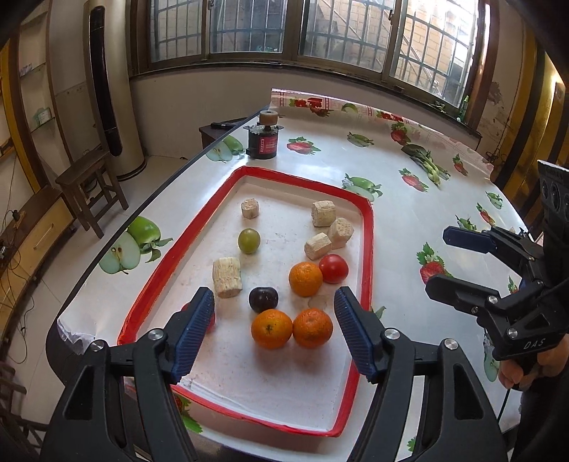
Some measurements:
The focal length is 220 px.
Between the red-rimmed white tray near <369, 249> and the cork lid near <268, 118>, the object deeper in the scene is the cork lid.
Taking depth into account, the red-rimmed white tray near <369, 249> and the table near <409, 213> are 6.5 inches apart.
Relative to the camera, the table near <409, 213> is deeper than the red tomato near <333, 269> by 4.5 inches.
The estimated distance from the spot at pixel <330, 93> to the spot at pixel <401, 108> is 18.3 inches.
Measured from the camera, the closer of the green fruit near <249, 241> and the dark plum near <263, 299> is the dark plum.
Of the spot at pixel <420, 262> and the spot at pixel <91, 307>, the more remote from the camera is the spot at pixel <420, 262>.
